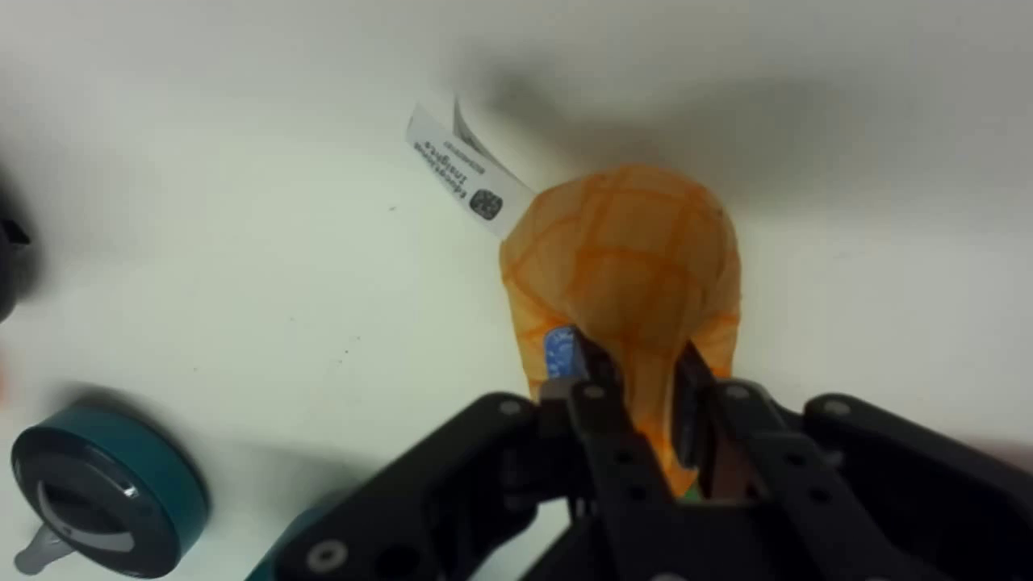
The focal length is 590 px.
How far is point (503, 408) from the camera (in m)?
0.120
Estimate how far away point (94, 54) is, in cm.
24.3
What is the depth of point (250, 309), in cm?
28.5
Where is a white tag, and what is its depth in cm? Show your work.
Location: (489, 192)
Endpoints: (447, 190), (478, 151)
Apparent size = sqrt((478 - 447)**2 + (190 - 151)**2) = 50 px
Physical size ~ 1.6 cm
Depth = focal length * physical size / apparent size = 590 * 1.6 / 50 = 18.9 cm
